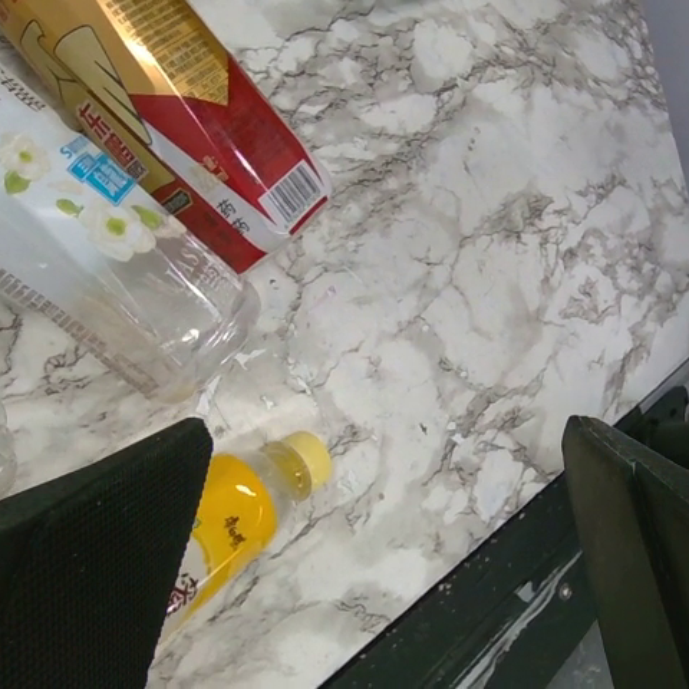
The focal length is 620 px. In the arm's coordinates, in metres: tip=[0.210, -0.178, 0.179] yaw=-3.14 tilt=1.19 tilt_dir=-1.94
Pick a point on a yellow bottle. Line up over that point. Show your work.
Yellow bottle: at (267, 480)
Going straight down, the gripper lands at: (133, 443)
Error right in the picture ≈ 0.052 m
Error up in the picture ≈ -0.017 m
Picture right, in the arm's axes = (cos(yaw), sin(yaw)) = (cos(-3.14), sin(-3.14)) = (-1.000, -0.002)
Picture up, in the arm's axes = (-sin(yaw), cos(yaw)) = (0.002, -1.000)
Move = error right × picture right + error up × picture up = 0.052 × (-1.000, -0.002) + (-0.017) × (0.002, -1.000) = (-0.052, 0.017) m
Target = tip + move = (0.210, -0.178) + (-0.052, 0.017) = (0.158, -0.161) m
Length of the move = √((-0.052)² + 0.017²) = 0.055 m
Lined up to begin with (within 0.02 m)? 0.055 ≥ 0.02, so no
